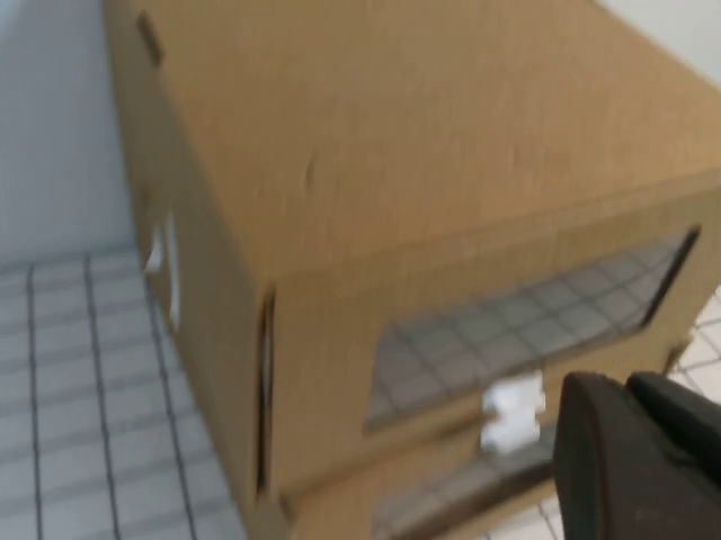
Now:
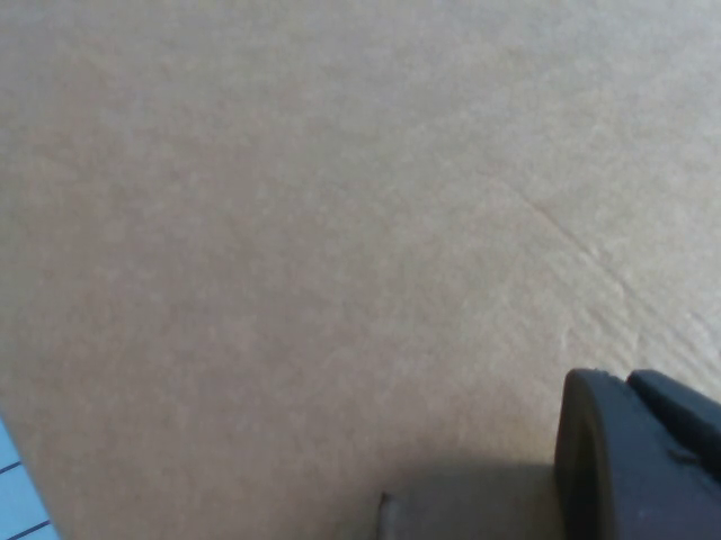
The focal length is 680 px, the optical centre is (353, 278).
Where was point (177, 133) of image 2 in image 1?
[267, 57]
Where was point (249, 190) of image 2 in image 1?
[294, 78]
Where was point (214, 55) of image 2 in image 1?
[292, 33]
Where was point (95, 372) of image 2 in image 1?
[216, 120]
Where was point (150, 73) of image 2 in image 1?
[261, 36]
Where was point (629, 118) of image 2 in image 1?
[497, 76]
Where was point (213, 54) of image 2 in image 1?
[292, 32]
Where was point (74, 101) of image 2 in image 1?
[225, 42]
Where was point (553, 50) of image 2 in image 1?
[470, 47]
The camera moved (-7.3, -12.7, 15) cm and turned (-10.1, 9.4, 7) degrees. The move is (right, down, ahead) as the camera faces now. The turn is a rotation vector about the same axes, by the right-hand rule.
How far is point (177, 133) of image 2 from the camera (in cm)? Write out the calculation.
In image 1: (267, 57)
Lens distortion: small
With the camera's turn undone = (267, 57) rotated by (10.1, -9.4, -7) degrees = (101, -76)
Disparity in y = -76 - 133 = -209 px
Pixels from centre = -76 - 278 = -354 px
Depth = (focal length * move down - pixels from centre * move ahead) / disparity = (680 * (-12.7) - (-354) * 15) / (-209) = (-8636 - (-5310)) / (-209) = -3326 / (-209) = 15.9 cm
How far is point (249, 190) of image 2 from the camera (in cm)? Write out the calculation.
In image 1: (294, 78)
Lens distortion: small
With the camera's turn undone = (294, 78) rotated by (10.1, -9.4, -7) degrees = (136, -53)
Disparity in y = -53 - 190 = -243 px
Pixels from centre = -53 - 278 = -331 px
Depth = (focal length * move down - pixels from centre * move ahead) / disparity = (680 * (-12.7) - (-331) * 15) / (-243) = (-8636 - (-4965)) / (-243) = -3671 / (-243) = 15.1 cm
